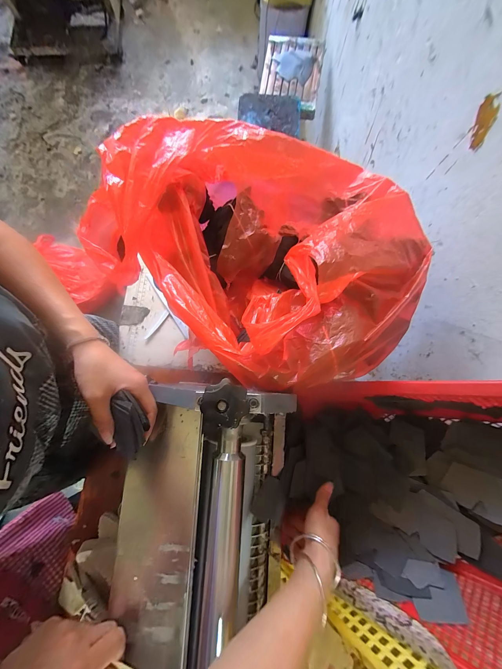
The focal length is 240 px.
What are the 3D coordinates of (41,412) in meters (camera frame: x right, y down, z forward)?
(-0.226, 0.085, 0.261)

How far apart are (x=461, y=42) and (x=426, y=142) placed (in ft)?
0.485

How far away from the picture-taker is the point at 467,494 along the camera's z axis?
0.327 m

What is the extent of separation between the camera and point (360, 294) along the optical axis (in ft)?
1.045

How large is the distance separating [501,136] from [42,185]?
226.9cm

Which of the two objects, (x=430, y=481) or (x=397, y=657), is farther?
(x=430, y=481)

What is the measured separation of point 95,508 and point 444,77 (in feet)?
3.658

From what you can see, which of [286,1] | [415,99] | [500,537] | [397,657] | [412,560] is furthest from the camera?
[286,1]

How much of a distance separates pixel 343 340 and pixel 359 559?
0.353m

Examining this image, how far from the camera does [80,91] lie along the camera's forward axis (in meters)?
1.771

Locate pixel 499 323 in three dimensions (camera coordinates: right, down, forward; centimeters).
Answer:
(37.1, -1.6, 36.0)

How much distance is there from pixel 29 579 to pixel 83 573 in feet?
0.443

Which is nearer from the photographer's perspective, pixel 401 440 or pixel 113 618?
pixel 113 618

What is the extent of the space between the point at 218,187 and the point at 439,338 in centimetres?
51.9

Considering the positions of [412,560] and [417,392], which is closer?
[417,392]

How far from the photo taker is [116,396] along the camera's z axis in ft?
0.948

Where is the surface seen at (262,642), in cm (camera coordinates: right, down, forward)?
(1.1, 28.2, 22.1)

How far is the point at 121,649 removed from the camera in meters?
0.267

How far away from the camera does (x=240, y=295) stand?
1.512ft

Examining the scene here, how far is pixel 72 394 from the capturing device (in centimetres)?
34.2

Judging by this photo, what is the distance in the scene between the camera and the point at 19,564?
460 millimetres

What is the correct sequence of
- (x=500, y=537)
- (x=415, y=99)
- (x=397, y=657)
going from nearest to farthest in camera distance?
1. (x=397, y=657)
2. (x=500, y=537)
3. (x=415, y=99)

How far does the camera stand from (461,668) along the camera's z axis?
0.243 meters
